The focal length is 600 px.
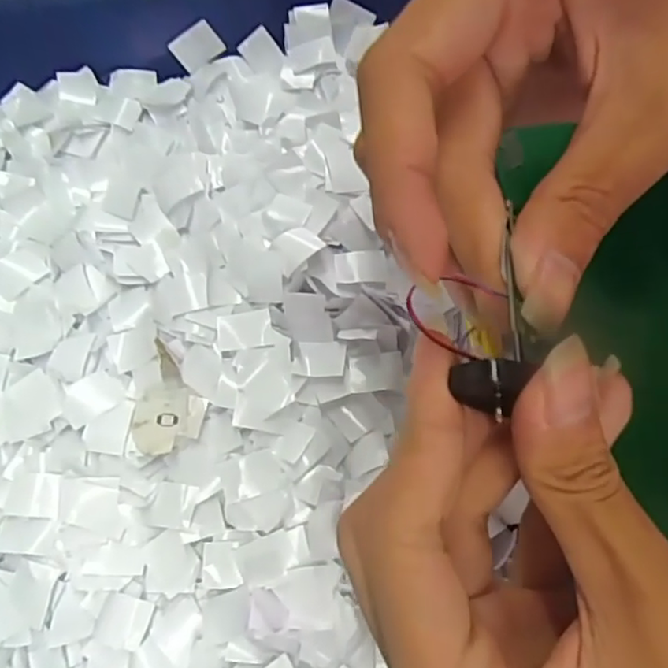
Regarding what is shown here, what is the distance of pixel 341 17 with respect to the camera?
260 mm

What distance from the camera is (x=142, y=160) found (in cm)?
25.1

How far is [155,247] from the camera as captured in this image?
23.6 centimetres

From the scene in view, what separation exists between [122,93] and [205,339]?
123mm

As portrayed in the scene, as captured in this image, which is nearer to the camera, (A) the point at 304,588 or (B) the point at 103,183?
(A) the point at 304,588

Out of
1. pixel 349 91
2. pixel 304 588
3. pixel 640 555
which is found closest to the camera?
pixel 640 555

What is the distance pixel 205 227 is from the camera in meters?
0.24

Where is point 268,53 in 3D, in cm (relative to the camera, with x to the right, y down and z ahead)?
(-2.9, -12.5, 26.4)

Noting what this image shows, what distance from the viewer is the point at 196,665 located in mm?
201

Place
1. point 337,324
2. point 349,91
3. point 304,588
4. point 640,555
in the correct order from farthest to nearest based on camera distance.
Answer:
1. point 349,91
2. point 337,324
3. point 304,588
4. point 640,555

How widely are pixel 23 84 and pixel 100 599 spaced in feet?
0.70

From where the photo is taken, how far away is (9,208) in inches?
9.62

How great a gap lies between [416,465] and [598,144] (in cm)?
8.4

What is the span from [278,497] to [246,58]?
18.7 cm

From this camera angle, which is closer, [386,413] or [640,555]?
[640,555]

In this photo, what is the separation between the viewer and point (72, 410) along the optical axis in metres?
0.22

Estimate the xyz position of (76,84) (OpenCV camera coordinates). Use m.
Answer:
(-0.112, -0.109, 0.263)

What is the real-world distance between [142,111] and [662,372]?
260mm

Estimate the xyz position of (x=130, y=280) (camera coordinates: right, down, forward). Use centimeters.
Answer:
(-7.8, -2.1, 23.4)

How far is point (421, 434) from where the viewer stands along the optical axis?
0.413 ft

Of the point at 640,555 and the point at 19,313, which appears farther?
the point at 19,313

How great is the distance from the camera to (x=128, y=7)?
0.25 metres

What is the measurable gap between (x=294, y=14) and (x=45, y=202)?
13.3cm
